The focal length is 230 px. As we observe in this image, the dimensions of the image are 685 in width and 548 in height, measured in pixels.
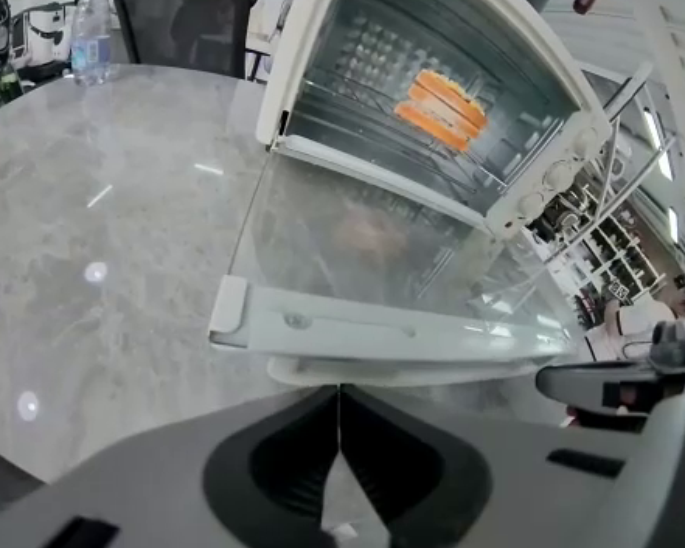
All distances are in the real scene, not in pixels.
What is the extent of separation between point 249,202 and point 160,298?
11.0cm

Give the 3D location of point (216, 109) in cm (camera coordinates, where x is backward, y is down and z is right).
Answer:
(-28.1, -24.9, -18.8)

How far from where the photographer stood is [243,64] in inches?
20.83

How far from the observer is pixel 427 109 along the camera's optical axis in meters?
0.243

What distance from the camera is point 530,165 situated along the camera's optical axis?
0.260m

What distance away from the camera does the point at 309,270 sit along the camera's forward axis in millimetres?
172

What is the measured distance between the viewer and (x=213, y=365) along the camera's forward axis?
10.5 cm

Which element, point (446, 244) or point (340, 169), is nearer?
point (340, 169)

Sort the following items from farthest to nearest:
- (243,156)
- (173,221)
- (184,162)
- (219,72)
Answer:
(219,72), (243,156), (184,162), (173,221)

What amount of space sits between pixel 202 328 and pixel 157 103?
0.362m

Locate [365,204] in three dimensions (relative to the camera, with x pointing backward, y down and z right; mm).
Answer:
(-265, -82, 27)

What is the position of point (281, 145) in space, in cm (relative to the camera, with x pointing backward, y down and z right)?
(-21.8, -13.4, -6.2)

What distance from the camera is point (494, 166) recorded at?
1.049ft

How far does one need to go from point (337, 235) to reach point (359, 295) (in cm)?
6.3

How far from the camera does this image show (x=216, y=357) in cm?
10.8

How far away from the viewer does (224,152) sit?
0.718 ft

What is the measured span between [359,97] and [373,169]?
0.758 ft

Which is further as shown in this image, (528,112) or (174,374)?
(528,112)

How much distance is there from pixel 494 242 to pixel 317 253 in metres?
0.366

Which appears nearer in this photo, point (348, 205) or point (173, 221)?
point (173, 221)

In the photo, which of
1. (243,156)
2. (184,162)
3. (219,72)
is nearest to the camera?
(184,162)

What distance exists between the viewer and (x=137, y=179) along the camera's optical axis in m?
0.150
